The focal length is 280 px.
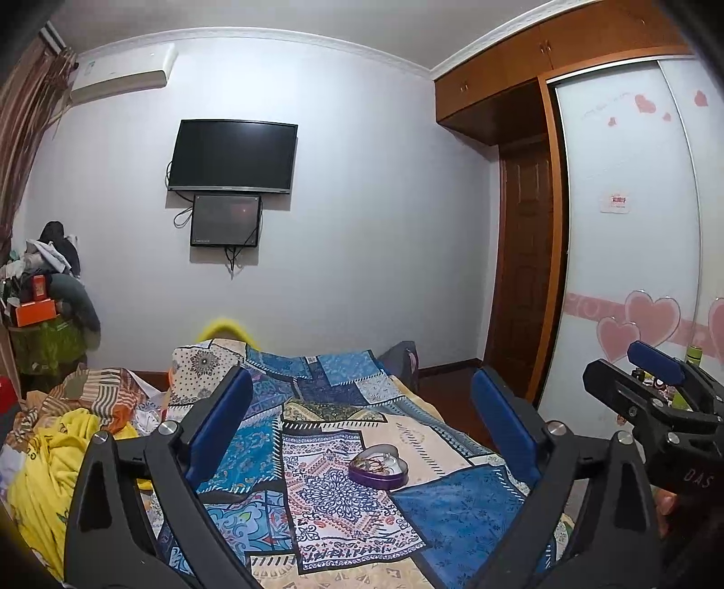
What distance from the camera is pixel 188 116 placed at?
120.6cm

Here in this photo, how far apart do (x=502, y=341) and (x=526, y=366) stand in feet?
1.11

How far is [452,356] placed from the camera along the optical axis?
2.27m

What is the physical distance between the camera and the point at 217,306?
1480 mm

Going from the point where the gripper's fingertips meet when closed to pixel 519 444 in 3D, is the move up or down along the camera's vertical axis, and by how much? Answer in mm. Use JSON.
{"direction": "down", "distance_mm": 18}

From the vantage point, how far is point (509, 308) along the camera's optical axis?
2061 millimetres

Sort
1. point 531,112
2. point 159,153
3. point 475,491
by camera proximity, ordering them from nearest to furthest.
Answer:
1. point 475,491
2. point 159,153
3. point 531,112

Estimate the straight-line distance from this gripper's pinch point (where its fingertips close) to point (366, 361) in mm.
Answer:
946

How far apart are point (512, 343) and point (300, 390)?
182.9 centimetres

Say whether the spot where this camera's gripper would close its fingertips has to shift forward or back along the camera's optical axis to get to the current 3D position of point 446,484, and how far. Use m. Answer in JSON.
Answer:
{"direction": "forward", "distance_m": 0.239}

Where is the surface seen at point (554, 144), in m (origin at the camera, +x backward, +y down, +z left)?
(-0.997, -0.734, -0.952)

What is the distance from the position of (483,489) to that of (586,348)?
1.03 m

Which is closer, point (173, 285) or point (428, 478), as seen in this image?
point (428, 478)

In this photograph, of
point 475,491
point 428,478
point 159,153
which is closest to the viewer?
point 475,491

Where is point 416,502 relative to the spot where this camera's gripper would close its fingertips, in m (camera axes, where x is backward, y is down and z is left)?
(-0.214, 0.300, -0.085)

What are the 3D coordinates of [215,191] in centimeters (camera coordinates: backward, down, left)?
(-133.1, -56.5, 83.0)

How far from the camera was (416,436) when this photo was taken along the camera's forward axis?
541 millimetres

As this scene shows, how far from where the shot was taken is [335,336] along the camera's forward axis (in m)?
1.80

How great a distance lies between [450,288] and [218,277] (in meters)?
1.67

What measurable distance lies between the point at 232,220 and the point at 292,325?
0.73 metres

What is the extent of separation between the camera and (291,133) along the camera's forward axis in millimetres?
1429

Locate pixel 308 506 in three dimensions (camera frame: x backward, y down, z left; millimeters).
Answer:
(-320, 320, 81)

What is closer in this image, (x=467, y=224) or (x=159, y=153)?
(x=159, y=153)

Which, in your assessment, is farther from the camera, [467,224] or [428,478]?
[467,224]

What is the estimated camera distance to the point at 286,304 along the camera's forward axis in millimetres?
1647

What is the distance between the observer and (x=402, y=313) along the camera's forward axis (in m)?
1.98

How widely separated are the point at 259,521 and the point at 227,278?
144.9 cm
